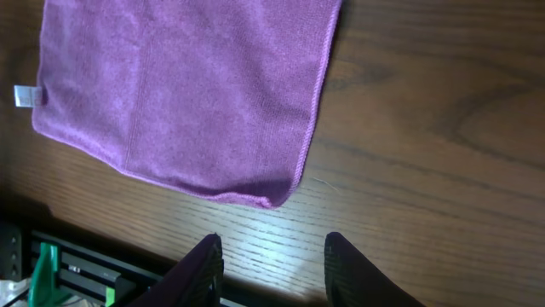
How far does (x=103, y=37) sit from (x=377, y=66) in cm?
25.5

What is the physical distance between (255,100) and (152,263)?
19.6cm

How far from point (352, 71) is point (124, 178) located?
0.24m

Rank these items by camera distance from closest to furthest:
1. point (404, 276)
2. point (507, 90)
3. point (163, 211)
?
point (507, 90), point (404, 276), point (163, 211)

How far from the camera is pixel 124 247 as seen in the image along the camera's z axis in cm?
29.3

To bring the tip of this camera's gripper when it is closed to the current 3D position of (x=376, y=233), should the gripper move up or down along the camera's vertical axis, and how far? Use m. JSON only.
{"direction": "down", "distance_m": 0.028}

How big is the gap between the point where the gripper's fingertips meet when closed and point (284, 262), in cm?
15.9

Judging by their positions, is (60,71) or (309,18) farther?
(60,71)

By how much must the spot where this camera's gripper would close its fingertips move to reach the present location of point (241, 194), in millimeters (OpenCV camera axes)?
(-23, -1, 126)

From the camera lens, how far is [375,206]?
213 millimetres

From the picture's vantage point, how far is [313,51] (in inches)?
8.16

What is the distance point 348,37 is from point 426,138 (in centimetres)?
9.3

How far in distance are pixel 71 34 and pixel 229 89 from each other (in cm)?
18.5

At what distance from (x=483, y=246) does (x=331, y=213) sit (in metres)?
0.11

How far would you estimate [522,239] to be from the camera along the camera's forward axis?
0.19 m

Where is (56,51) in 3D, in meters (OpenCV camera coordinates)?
(-0.223, -0.105, 0.286)

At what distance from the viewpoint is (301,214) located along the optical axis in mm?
232

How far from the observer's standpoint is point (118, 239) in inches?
11.57

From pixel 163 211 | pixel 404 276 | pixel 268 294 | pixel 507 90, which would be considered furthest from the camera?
pixel 163 211

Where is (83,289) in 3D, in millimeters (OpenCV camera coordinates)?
(-201, 147, 293)

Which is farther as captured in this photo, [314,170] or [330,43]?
[314,170]

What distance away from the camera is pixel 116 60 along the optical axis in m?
0.27

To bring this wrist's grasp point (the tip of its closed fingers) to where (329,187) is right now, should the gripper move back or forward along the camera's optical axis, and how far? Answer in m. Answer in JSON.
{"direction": "forward", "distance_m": 0.127}

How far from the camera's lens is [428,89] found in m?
0.19

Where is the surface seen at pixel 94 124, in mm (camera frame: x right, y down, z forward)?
(-179, -29, 280)

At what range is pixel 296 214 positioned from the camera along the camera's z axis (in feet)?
0.76

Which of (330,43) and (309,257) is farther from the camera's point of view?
(309,257)
